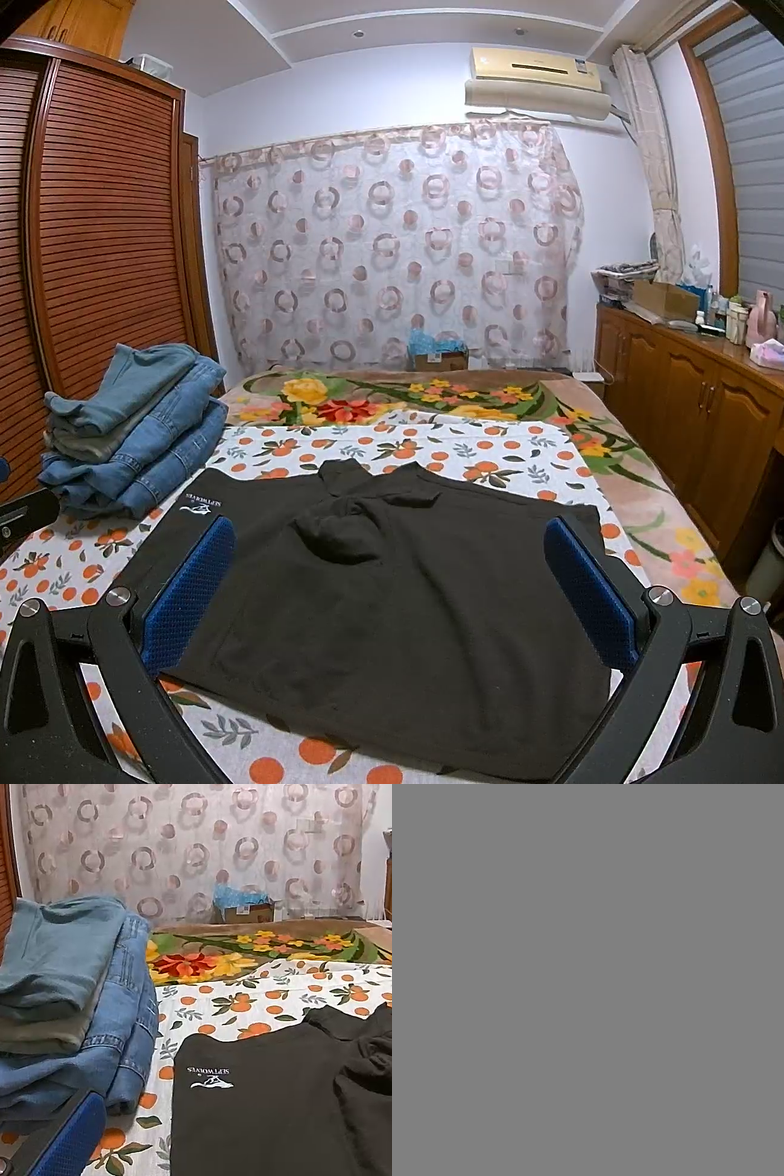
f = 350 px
(1) Determine whether the small white logo at (211,1079) or pixel (134,954) is closer to the camera.
Solution: The small white logo at (211,1079).
(2) depth of the black pants at (289,1153)
Solution: 237 mm.
(3) Which lies at a shorter distance from the camera: pixel (202,967) or pixel (25,921)?
Solution: Pixel (25,921).
